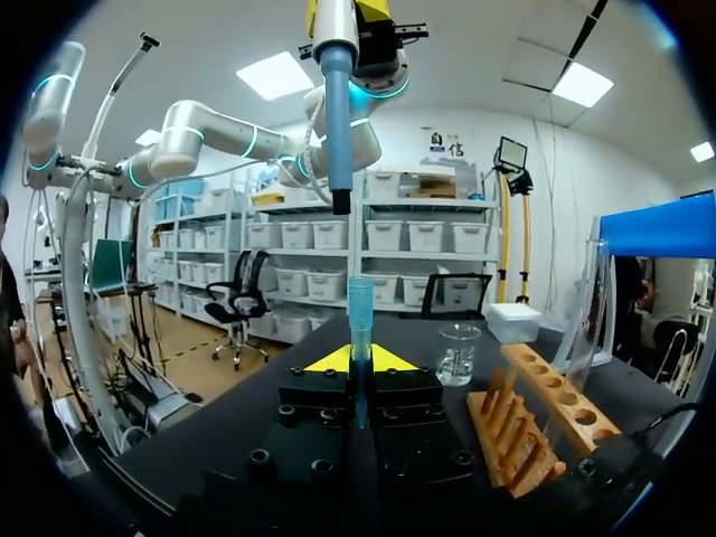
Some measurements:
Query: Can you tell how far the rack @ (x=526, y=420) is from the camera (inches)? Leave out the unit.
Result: 4.5
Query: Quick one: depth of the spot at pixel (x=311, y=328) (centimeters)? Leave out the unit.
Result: 207.3
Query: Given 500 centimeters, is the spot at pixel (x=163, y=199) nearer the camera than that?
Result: yes
